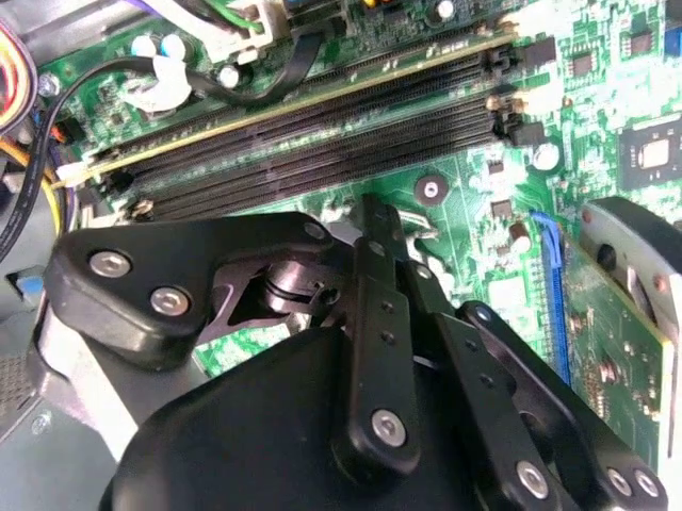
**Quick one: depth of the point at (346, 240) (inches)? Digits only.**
5.2

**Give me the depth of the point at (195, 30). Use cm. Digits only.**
10.5

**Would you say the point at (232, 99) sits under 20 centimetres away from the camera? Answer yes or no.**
yes

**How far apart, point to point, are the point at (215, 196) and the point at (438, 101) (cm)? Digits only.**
8.7

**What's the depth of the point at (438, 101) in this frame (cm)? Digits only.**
13.6

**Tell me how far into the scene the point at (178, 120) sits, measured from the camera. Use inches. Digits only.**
5.8

